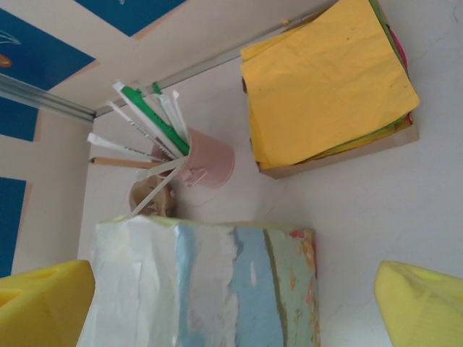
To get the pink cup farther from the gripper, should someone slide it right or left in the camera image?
left
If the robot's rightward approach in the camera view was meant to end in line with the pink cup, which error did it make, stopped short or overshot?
overshot
